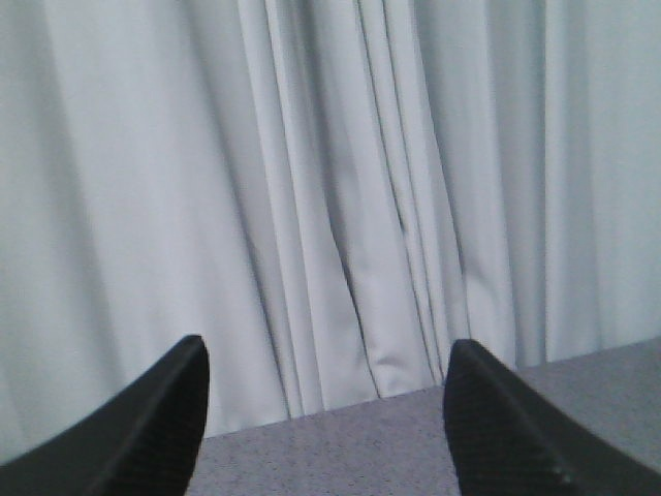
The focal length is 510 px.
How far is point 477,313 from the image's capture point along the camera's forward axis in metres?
0.723

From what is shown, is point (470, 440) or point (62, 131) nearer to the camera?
point (470, 440)

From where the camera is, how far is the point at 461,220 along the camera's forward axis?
0.697 m

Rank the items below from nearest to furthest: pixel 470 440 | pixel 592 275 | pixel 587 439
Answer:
pixel 587 439, pixel 470 440, pixel 592 275

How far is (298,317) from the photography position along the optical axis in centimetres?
64.5

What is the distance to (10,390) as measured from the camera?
587 millimetres

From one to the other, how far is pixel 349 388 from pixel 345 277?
0.150 meters

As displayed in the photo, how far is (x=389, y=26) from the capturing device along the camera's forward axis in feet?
1.944

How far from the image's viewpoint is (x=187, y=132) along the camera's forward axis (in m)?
0.568

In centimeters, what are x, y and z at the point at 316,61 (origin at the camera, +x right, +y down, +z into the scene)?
(-1.7, -19.5, 60.2)

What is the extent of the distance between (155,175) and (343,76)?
0.245 metres

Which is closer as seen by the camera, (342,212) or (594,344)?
(342,212)

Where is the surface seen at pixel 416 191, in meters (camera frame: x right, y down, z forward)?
(0.108, -0.045, 0.639)

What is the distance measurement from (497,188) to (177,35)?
0.427m

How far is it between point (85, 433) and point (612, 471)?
0.074m

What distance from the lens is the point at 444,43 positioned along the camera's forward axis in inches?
25.05

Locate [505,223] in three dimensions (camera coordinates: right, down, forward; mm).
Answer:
(233, -5, 682)

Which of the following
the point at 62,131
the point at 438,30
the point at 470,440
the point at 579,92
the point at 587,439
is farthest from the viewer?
the point at 579,92

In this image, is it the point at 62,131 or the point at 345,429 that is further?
the point at 345,429

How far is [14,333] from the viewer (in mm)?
571

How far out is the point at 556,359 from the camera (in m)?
0.753

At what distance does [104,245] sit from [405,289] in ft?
1.235
